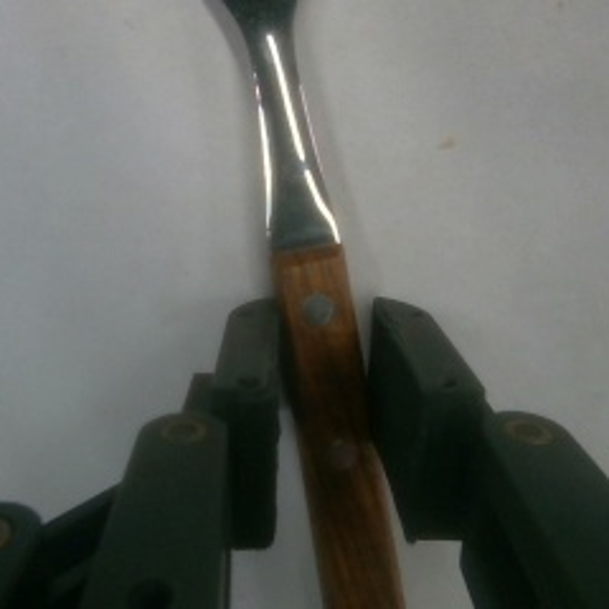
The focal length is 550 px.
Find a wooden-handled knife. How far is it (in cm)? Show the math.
Location: (341, 465)
Edge pixels: (284, 309), (351, 298)
Apparent size = √((351 - 284)² + (309 - 298)²) = 68 px
Real size ≈ 1.1 cm
Depth = focal length × real size / apparent size = 550 × 1.1 / 68 = 8.9 cm
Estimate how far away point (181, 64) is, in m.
0.104
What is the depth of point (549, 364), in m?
0.113
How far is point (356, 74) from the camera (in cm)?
10.5
